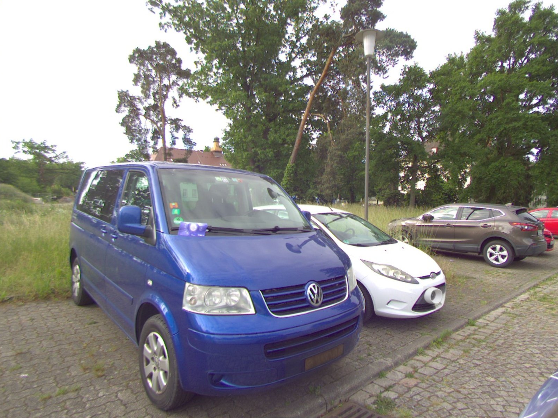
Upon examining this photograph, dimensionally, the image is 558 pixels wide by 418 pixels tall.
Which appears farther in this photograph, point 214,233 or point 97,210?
point 97,210

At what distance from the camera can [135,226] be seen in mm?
2825

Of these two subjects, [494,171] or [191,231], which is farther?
[494,171]

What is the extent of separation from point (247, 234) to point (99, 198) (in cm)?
237

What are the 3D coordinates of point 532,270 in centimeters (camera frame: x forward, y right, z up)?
(828, 610, -142)

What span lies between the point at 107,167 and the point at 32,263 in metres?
2.89

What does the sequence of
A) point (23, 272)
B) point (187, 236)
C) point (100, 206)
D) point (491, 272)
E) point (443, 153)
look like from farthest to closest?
1. point (443, 153)
2. point (491, 272)
3. point (23, 272)
4. point (100, 206)
5. point (187, 236)

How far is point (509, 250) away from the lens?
863 centimetres

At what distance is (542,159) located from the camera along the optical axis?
132 ft

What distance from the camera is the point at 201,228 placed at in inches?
112

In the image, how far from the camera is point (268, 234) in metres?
2.94

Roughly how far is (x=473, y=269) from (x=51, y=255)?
8.97m

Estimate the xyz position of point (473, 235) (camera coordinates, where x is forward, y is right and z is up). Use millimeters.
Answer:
(9242, 5234, -687)

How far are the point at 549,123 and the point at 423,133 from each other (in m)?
14.0

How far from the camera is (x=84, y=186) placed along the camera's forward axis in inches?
201

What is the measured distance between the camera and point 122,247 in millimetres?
3343

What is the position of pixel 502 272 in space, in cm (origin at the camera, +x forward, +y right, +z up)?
(808, 524, -143)

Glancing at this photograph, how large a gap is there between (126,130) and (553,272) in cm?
4666

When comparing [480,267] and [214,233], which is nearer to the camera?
[214,233]

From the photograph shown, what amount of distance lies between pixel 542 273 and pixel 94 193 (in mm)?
9008

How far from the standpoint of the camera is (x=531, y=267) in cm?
872

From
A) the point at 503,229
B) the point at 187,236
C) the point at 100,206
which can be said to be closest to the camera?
the point at 187,236

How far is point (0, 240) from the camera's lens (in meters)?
6.87
